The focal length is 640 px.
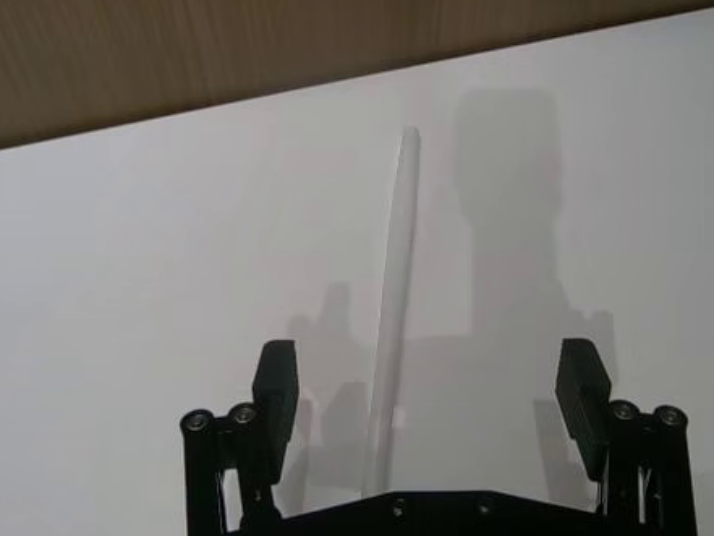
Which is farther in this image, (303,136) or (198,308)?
(303,136)

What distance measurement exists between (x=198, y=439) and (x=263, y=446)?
1.5 centimetres

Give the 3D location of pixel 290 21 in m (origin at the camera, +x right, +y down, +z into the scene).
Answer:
(-0.032, -0.120, 0.307)

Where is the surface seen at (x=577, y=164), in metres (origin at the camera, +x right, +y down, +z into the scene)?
(0.089, -0.042, 0.251)

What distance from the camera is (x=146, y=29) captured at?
0.945ft

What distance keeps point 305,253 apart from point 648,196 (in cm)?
13.5

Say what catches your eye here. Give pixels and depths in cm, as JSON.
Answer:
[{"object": "straw", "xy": [387, 308], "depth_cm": 20.8}]

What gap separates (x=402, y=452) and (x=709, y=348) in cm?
10.6

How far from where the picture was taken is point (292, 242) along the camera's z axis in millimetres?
226

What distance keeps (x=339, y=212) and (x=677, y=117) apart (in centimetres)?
16.2

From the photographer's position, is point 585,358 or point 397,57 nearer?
point 585,358

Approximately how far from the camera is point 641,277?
217 mm

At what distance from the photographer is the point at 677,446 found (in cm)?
13.8

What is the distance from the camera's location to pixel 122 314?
0.684 feet

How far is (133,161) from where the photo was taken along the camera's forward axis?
9.84 inches

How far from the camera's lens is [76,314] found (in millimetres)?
209

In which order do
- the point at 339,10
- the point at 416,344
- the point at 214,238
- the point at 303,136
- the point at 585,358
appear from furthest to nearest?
the point at 339,10 → the point at 303,136 → the point at 214,238 → the point at 416,344 → the point at 585,358

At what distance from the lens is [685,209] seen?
237 millimetres
